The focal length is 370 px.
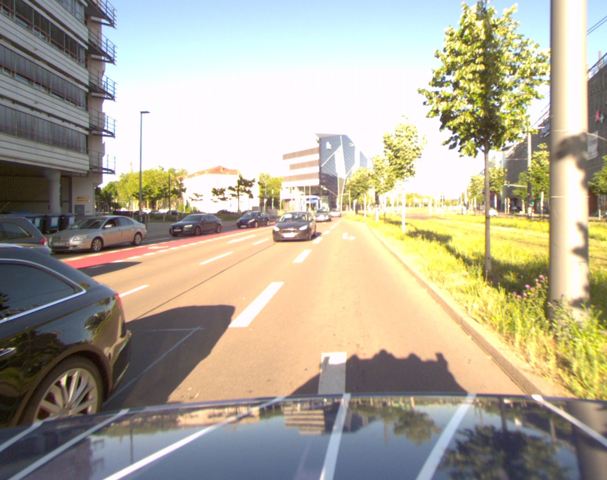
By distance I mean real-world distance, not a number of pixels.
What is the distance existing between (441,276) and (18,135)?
2551cm

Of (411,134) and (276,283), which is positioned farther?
(411,134)

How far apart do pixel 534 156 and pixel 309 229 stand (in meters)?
21.6

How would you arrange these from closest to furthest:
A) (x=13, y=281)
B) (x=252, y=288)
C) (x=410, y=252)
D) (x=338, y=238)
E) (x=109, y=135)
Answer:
(x=13, y=281) → (x=252, y=288) → (x=410, y=252) → (x=338, y=238) → (x=109, y=135)

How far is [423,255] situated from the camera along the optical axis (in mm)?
10369

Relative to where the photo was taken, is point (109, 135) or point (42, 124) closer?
point (42, 124)

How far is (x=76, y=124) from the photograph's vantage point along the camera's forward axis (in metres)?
28.7

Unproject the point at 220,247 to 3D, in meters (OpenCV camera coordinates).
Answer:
(-3.57, 0.28, 17.31)

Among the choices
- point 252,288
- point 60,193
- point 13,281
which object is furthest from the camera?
point 60,193

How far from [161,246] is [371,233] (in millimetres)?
11155

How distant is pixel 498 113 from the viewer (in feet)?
24.4

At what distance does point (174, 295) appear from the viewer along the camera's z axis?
801 cm

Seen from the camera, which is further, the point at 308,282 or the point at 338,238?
the point at 338,238

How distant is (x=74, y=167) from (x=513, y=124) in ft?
97.7

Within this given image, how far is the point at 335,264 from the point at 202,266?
4.07 m

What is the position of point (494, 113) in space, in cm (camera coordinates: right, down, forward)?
(359, -235, 634)

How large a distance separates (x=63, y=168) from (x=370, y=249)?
23518 millimetres

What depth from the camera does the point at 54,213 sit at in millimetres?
27412

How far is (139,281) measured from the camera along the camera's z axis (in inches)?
386

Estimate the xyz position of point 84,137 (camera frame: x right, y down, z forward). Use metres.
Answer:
(-16.10, -7.82, 29.45)

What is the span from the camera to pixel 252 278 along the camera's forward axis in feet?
30.9

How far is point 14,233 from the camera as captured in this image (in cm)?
832

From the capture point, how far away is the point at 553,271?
12.1 feet
